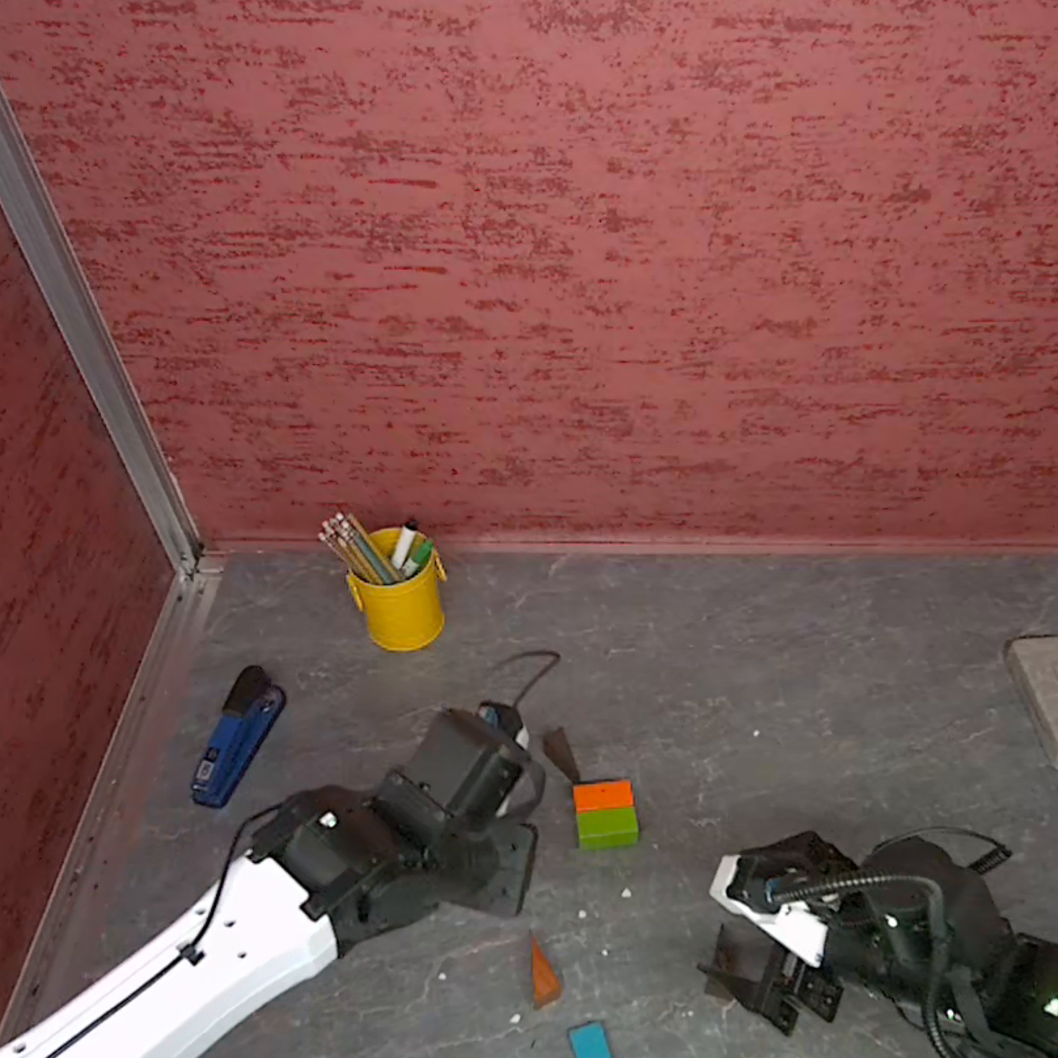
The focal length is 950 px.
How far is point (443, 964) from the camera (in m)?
0.891
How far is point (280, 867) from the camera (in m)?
0.504
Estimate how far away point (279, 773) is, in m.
1.024
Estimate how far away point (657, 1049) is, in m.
0.847
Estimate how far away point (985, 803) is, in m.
1.006
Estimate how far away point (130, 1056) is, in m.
0.432
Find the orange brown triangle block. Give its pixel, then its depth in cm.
(547, 984), 85.1 cm
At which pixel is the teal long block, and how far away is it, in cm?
(593, 1049), 83.4 cm
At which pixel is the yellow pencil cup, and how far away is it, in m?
(405, 613), 1.099 m
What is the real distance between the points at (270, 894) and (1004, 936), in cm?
43.7
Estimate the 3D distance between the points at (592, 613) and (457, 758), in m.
0.614
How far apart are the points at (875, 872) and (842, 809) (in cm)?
41.8
